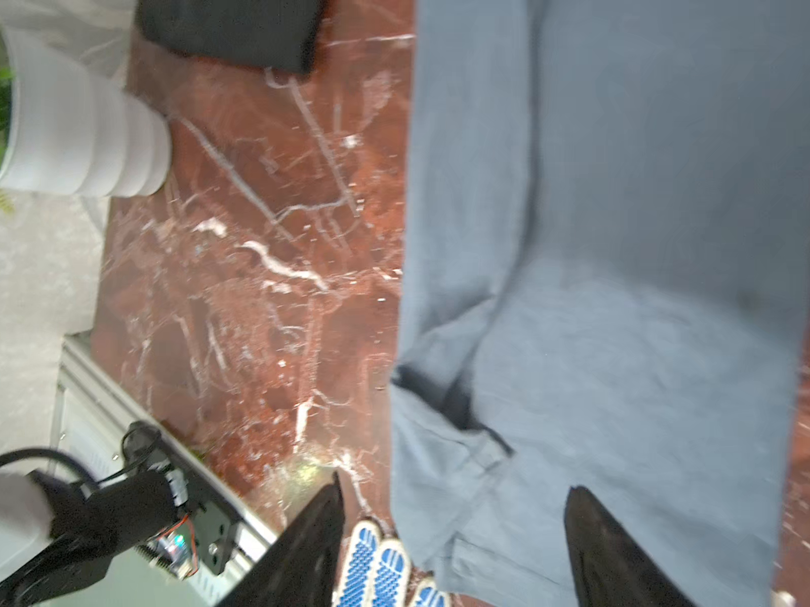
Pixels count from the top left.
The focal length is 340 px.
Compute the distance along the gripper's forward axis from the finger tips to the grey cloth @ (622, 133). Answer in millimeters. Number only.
154

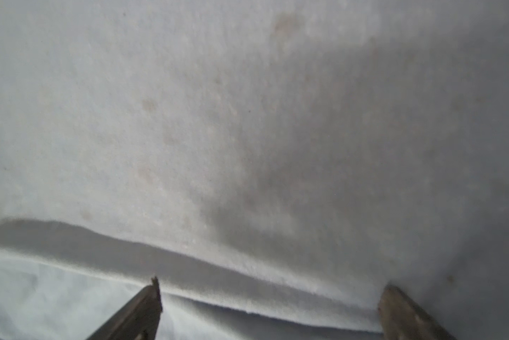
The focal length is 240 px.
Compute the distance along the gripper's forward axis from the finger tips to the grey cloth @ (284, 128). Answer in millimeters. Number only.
30

